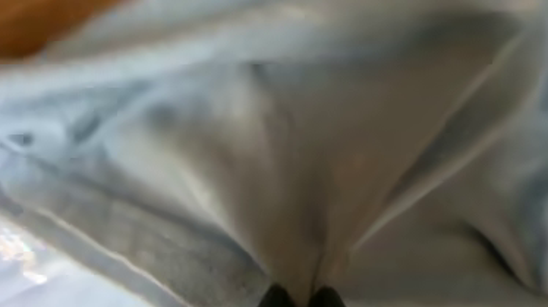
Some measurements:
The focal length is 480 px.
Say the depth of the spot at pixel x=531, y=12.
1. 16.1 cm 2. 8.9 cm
1
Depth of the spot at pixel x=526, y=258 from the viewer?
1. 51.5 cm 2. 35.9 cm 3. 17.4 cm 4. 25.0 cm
3
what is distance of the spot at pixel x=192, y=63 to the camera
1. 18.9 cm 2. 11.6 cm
1
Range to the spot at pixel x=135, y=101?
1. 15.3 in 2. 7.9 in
2
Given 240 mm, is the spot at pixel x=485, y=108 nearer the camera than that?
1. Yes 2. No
1
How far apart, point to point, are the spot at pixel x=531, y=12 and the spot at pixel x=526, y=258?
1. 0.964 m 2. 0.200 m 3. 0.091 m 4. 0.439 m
3
